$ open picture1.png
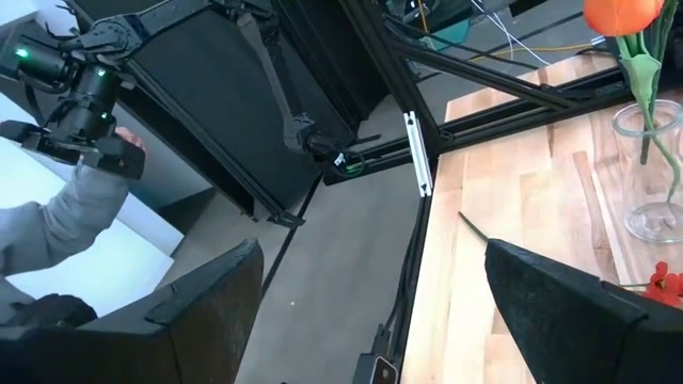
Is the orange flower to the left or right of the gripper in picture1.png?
right

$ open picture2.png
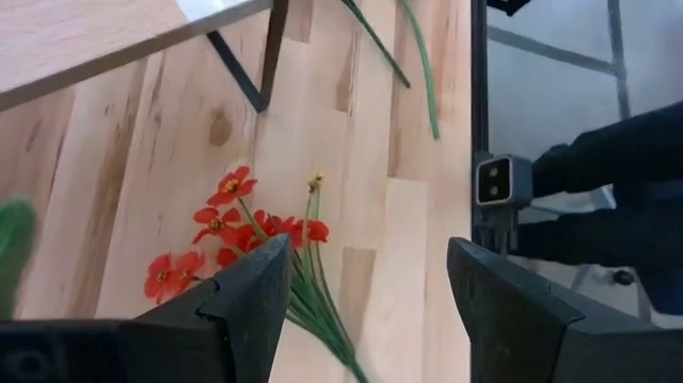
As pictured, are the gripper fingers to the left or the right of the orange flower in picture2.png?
right

